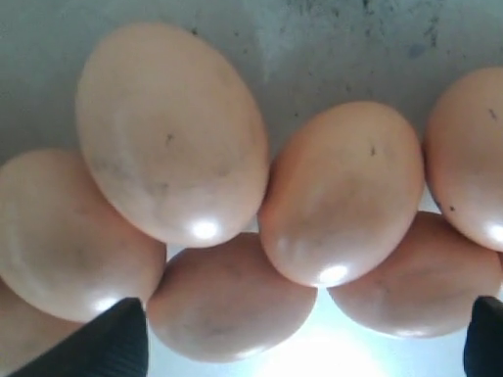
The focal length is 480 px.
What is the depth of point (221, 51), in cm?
12.7
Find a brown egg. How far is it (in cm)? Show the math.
Location: (170, 121)
Endpoints: (106, 37), (237, 233)
Size in the image = √((237 - 106)² + (233 - 37)²) = 236 px
True size ≈ 5.2 cm
Depth = focal length × true size / size in the image = 480 × 5.2 / 236 = 10.6 cm
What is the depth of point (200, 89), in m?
0.103
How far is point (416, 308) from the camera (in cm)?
14.9
